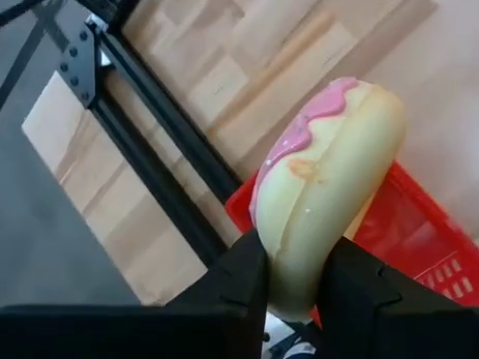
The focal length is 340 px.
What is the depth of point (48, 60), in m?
1.586
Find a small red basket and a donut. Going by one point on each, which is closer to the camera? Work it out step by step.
Small red basket: at (409, 234), depth ≈ 23.8 cm
Donut: at (331, 155), depth ≈ 8.0 cm
Compare the depths: 8.0 < 23.8
Closer: donut
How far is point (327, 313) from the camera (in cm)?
8.6
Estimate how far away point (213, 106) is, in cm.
31.0
